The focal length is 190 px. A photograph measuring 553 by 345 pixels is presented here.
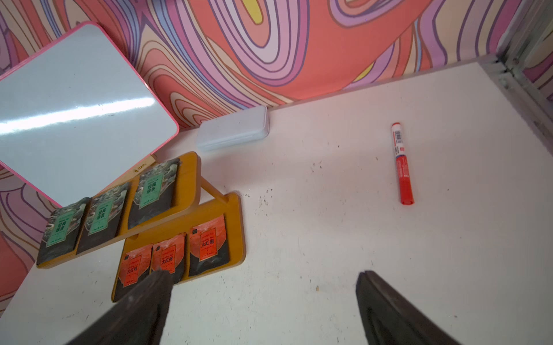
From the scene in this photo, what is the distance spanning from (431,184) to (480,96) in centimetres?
19.1

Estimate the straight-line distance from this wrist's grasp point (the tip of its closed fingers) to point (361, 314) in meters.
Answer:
0.045

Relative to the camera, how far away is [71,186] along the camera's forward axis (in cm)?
47.9

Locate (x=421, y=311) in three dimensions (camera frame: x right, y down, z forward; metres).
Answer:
(0.185, 0.155, 0.231)

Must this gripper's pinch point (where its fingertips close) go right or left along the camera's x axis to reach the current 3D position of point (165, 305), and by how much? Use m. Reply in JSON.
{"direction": "left", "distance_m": 0.048}

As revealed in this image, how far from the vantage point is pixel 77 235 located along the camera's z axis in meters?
0.296

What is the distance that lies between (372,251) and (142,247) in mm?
444

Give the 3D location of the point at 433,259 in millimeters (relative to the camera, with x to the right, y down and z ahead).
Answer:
(216, 105, 251)

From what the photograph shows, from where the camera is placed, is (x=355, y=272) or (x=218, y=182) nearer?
(x=355, y=272)

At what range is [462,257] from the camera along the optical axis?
0.793 feet

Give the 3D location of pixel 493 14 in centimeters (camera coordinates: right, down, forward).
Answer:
(40.3, -26.2, 34.4)

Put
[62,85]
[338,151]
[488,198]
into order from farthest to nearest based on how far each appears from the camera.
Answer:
1. [62,85]
2. [338,151]
3. [488,198]

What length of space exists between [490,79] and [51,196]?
96.1 centimetres

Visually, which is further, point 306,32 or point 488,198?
point 306,32

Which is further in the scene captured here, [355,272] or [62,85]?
[62,85]

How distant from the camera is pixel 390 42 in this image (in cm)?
39.9

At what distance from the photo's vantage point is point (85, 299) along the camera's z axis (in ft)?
1.357

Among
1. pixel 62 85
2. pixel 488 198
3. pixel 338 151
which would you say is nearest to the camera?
pixel 488 198

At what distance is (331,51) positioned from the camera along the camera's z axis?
0.425m

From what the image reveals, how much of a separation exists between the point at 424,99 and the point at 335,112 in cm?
16.3

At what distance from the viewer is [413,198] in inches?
11.54

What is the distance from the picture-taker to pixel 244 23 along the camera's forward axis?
404 mm

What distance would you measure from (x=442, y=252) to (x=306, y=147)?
263mm

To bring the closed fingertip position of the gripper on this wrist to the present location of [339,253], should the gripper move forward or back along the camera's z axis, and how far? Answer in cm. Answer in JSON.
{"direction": "forward", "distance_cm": 19.7}

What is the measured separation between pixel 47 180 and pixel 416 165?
2.559 feet

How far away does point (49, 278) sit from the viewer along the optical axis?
19.12 inches

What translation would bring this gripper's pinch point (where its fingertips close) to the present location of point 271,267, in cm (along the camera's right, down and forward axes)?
(0.6, 9.4, 22.1)
